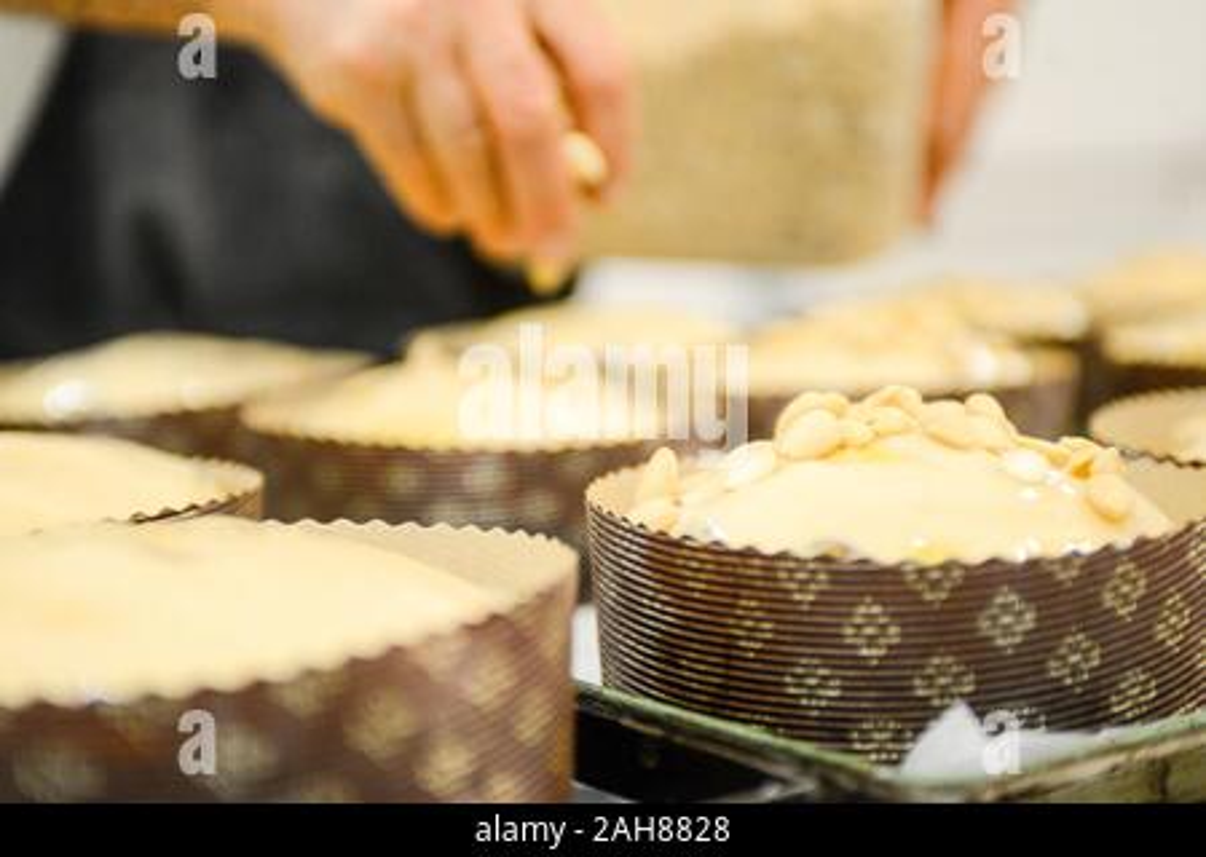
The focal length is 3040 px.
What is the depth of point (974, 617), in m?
0.856
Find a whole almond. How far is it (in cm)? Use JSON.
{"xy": [810, 405], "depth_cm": 94.3}
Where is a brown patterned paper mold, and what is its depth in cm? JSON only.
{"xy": [432, 453], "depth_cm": 113.1}
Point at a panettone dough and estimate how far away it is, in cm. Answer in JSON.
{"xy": [899, 486], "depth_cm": 89.4}
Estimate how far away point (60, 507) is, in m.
0.934
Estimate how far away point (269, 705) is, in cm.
73.7
